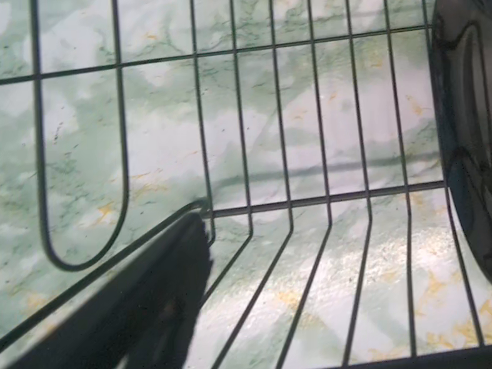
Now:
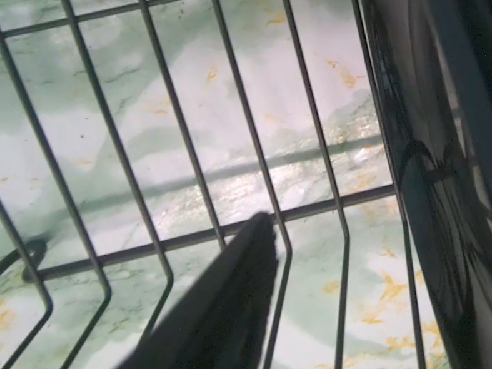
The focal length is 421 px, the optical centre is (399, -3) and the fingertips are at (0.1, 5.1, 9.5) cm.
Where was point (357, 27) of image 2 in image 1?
[429, 72]
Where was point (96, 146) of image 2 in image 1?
[255, 136]
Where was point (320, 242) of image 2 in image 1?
[387, 232]
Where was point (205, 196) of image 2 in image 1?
[323, 174]
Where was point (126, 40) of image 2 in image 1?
[288, 68]
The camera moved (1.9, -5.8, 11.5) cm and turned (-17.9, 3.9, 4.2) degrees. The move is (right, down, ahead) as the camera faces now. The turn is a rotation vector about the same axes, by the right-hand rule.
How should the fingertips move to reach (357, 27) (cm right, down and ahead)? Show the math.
In image 1: (429, 72)
Lens distortion: small
Corrected for the turn = (429, 72) rotated by (17.9, -3.9, -4.2) degrees = (401, -62)
Parallax in y = -62 − 27 = -89 px
Pixels from centre = -62 − (-3) = -59 px
Depth = (focal length × move down − pixels from centre × move ahead) ÷ parallax = (421 × (-5.8) − (-59) × 11.5) ÷ (-89) = (-2441.8 − (-678.5)) ÷ (-89) = -1763.3 ÷ (-89) = 19.8 cm
Right of the camera = (x − centre x) × depth ÷ focal length = (357 − 399) × 19.8 ÷ 421 = -2.0 cm
Down from the camera = (y − centre y) × depth ÷ focal length = (27 − (-3)) × 19.8 ÷ 421 = 1.4 cm
From the fingertips = (right, down, depth) − fingertips = (-2.0, 1.4, 19.8) − (0.1, 5.1, 9.5) = (-2.1, -3.7, 10.3) cm
Between the fingers? no
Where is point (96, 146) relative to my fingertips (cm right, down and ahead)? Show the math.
In image 1: (255, 136)
Lens distortion: small
Corrected for the turn = (255, 136) rotated by (17.9, -3.9, -4.2) degrees = (237, 12)
Parallax in x = 237 − 96 = 141 px
Pixels from centre = 237 − 399 = -162 px
Depth = (focal length × move right − pixels from centre × move ahead) ÷ parallax = (421 × 1.9 − (-162) × 11.5) ÷ 141 = (799.9 − (-1863)) ÷ 141 = 2662.9 ÷ 141 = 18.9 cm
Right of the camera ≈ -13.8 cm
Down from the camera ≈ 6.3 cm
From the fingertips = (right, down, depth) − fingertips = (-13.8, 6.3, 18.9) − (0.1, 5.1, 9.5) = (-13.9, 1.2, 9.4) cm
Between the fingers? no
